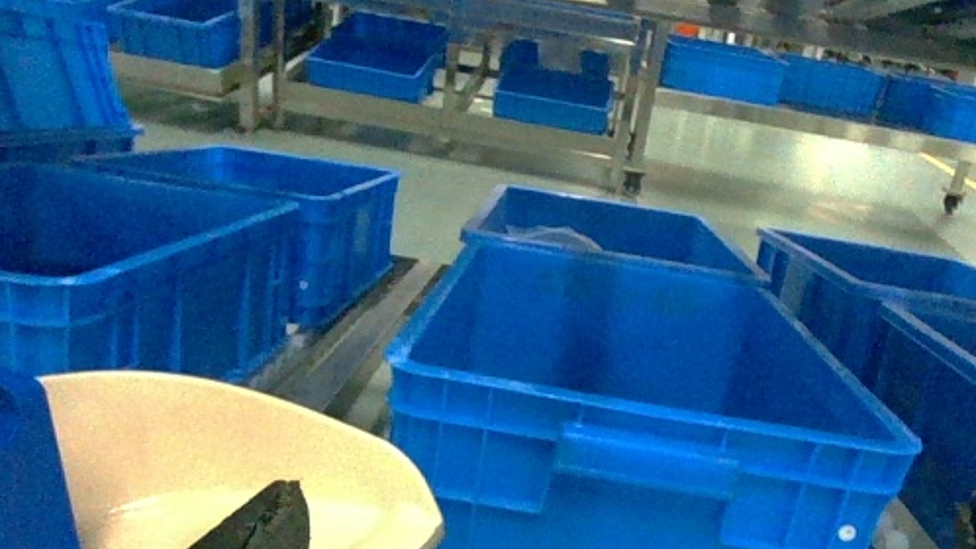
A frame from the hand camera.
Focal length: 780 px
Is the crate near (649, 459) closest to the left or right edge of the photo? right
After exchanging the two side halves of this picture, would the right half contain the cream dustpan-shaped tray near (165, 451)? yes
